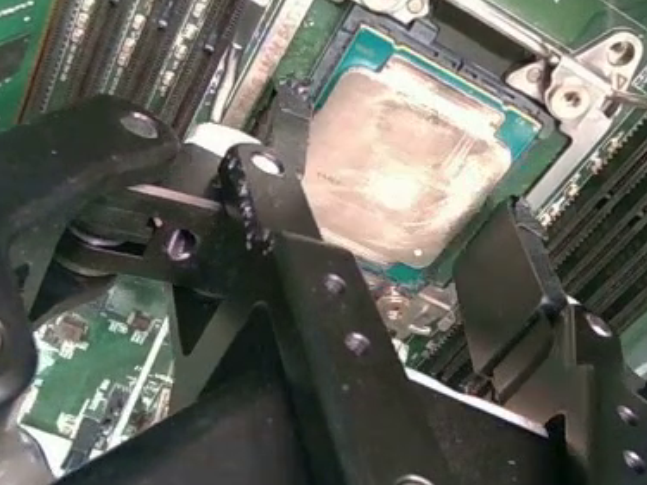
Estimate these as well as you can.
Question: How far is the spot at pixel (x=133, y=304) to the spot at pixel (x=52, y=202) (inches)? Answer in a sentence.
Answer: The straight-line distance between the spot at pixel (x=133, y=304) and the spot at pixel (x=52, y=202) is 4.4 inches.

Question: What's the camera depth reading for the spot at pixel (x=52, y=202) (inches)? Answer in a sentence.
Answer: Looking through the camera, the spot at pixel (x=52, y=202) is about 3.2 inches away.

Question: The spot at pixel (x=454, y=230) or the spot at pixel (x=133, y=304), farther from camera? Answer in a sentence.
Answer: Given the spot at pixel (x=454, y=230) and the spot at pixel (x=133, y=304), the farther one from the lens is the spot at pixel (x=133, y=304).

